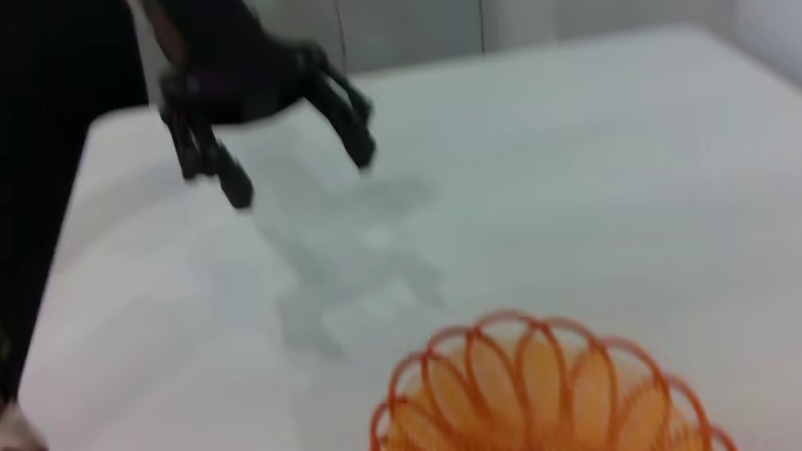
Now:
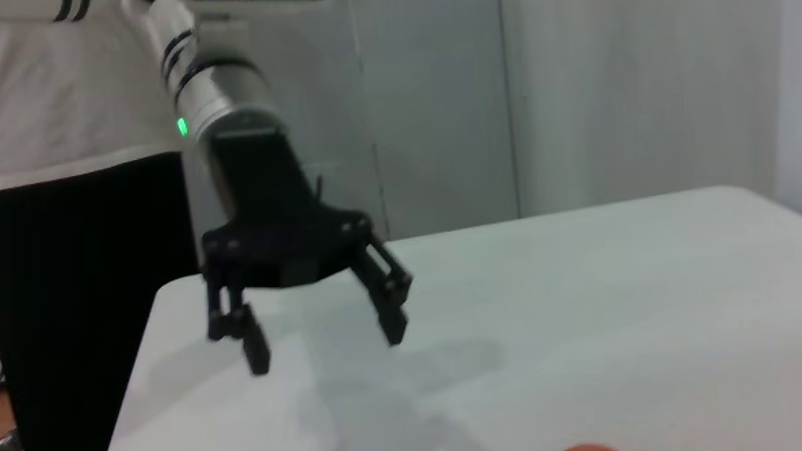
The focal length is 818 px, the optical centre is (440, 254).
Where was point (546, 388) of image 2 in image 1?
[482, 242]
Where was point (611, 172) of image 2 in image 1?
out of view
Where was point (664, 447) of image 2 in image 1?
[587, 305]
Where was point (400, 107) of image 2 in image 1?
out of view
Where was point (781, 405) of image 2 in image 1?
[703, 266]
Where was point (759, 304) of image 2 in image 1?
[699, 159]
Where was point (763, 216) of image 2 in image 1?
[719, 62]
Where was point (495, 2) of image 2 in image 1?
out of view
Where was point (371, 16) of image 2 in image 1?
out of view
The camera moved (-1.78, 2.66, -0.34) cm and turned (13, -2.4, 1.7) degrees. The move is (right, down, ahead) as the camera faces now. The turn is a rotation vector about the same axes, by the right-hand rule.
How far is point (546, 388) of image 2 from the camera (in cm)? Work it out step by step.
Same point in image 1: (482, 242)
Lens distortion: small
Without the rotation = (482, 242) rotated by (-13, 2.4, -1.7) degrees = (520, 429)
Shift in y = 429 - 388 = 41 px
Pixels from centre = 429 - 254 = 175 px
Depth = (focal length * move down - pixels from centre * move ahead) / shift = (818 * 2.66 - 175 * (-0.34)) / 41 = (2175.88 - (-59.5)) / 41 = 2235.38 / 41 = 54.5 cm
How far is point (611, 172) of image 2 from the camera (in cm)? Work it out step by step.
Same point in image 1: out of view, so can't triangulate
Depth ≈ 165.6 cm
